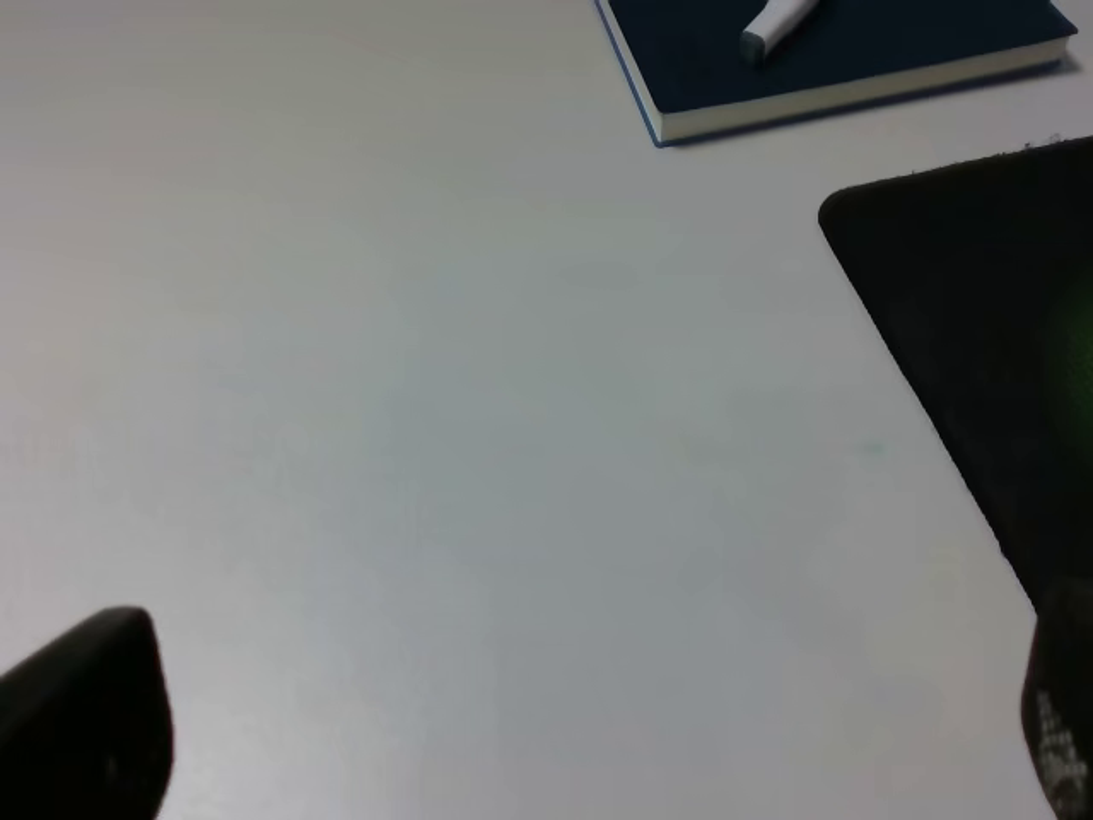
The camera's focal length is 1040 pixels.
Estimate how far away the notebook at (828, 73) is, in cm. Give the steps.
Actual span ≈ 20.0 cm
Endpoints: (624, 73), (1022, 73)
Span in pixels = 1022 - 624 = 398 px
Distance from the camera = focal length · actual span / span in pixels = 1040 · 20.0 / 398 = 52.3 cm
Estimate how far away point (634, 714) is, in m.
0.358
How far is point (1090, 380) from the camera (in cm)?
42.1
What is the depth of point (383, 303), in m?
0.457
